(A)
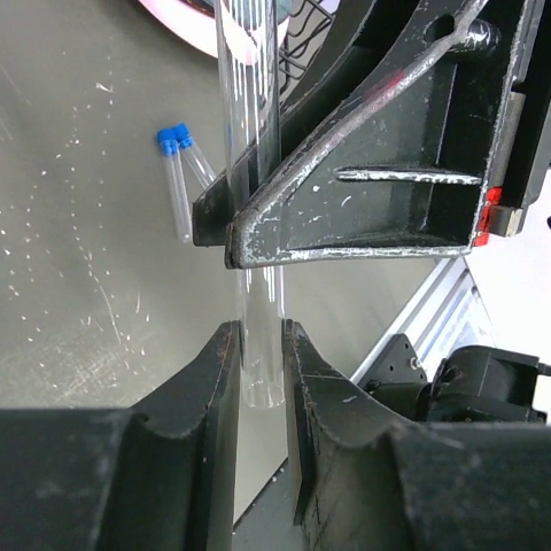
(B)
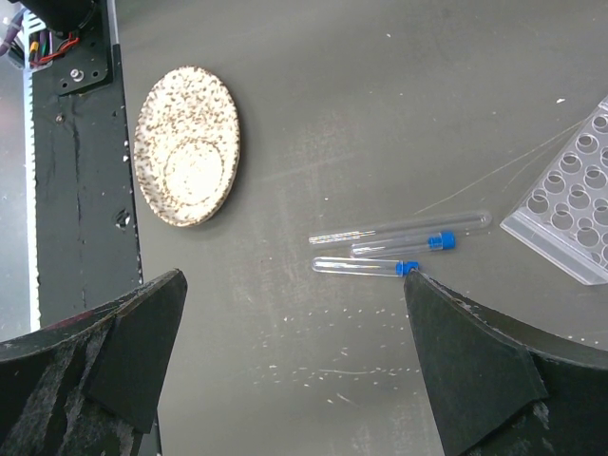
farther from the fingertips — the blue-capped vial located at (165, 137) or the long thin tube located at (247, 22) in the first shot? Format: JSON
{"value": "blue-capped vial"}
